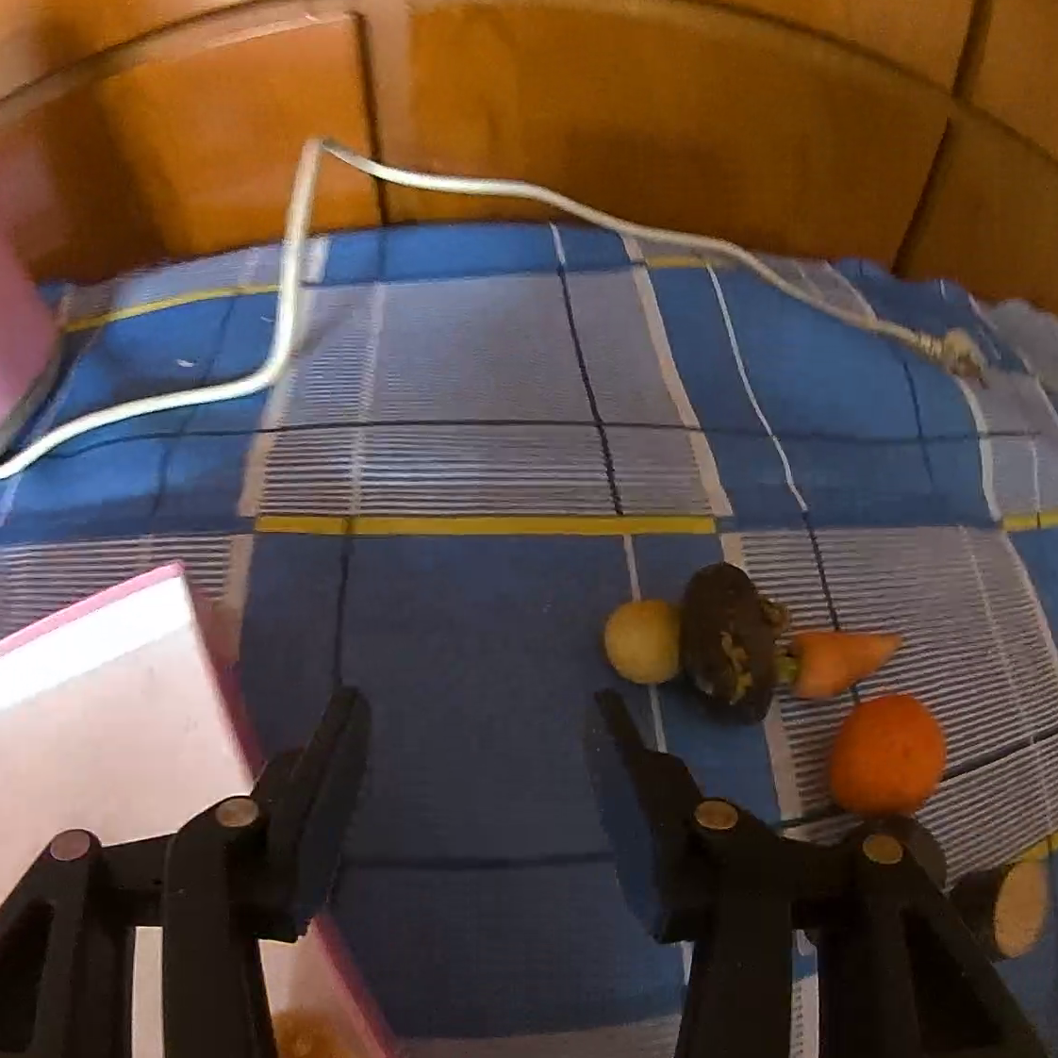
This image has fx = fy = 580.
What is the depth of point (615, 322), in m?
0.259
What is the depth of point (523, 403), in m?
0.230
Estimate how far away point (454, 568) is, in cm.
19.0
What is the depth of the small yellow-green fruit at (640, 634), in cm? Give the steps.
Real span ≈ 2.4 cm
Opposite edges: (640, 601), (642, 684)
Span in pixels = √((642 - 640)² + (684 - 601)²) = 83 px
Distance = focal length · real span / span in pixels = 580 · 2.4 / 83 = 16.8 cm
